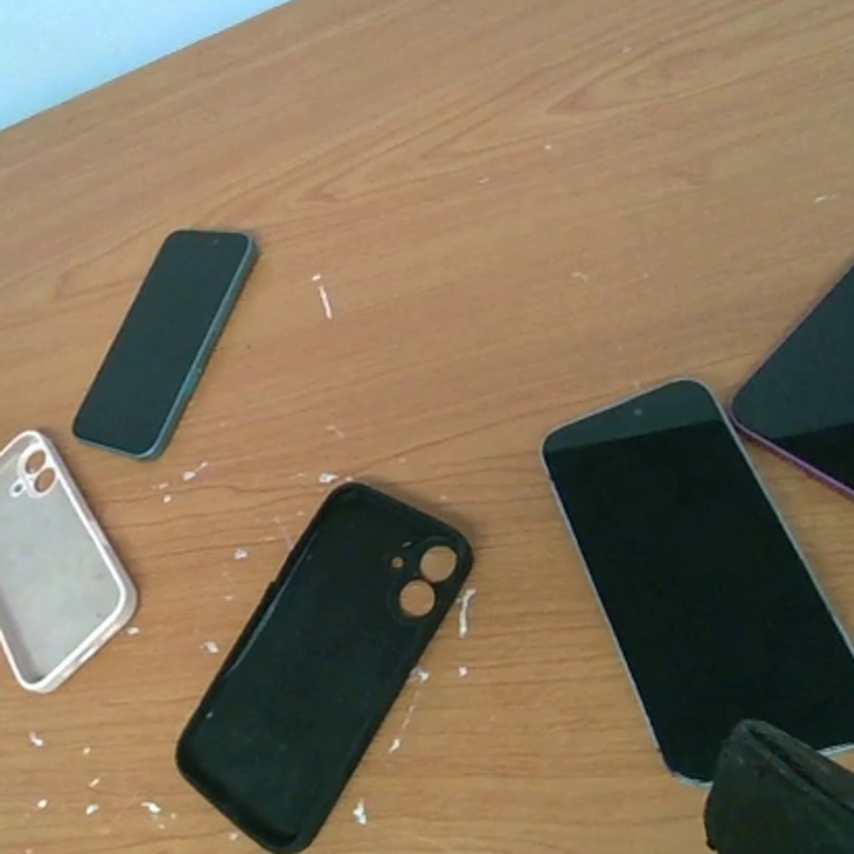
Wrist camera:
- sideways offset of the dark phone at (715, 607) from fingertips: Right 142 millimetres.
- distance from fingertips to the black phone case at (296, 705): 261 millimetres.
- gripper advance to level with the dark phone at (715, 607): 166 millimetres.
